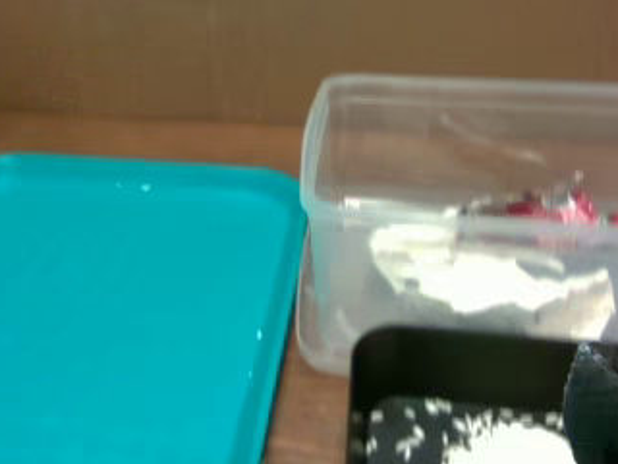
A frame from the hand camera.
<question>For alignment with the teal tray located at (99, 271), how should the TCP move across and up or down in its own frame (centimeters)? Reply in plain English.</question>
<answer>The in-plane displacement from the gripper axis to the teal tray located at (99, 271) amounts to 11.1 cm to the left and 18.0 cm down.</answer>
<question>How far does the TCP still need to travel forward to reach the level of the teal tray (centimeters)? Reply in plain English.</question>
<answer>The teal tray: 27.4 cm.</answer>
